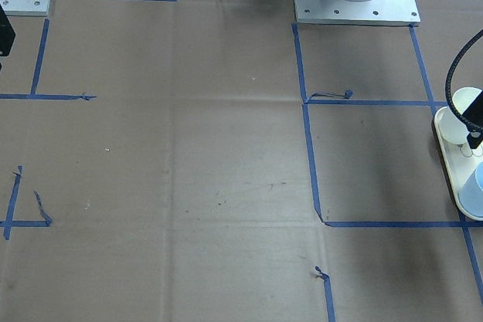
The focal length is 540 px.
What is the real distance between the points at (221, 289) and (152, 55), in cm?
45.5
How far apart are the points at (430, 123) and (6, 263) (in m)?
0.75
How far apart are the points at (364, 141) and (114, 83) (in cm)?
45.9
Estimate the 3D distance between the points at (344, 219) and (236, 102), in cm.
28.2
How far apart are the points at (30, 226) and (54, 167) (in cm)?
10.9
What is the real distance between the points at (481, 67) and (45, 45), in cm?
83.8
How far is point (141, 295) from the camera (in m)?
0.80
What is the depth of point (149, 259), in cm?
82.7
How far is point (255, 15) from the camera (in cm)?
108.4
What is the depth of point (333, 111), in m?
0.98
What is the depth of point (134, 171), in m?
0.90
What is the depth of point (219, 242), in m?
0.84
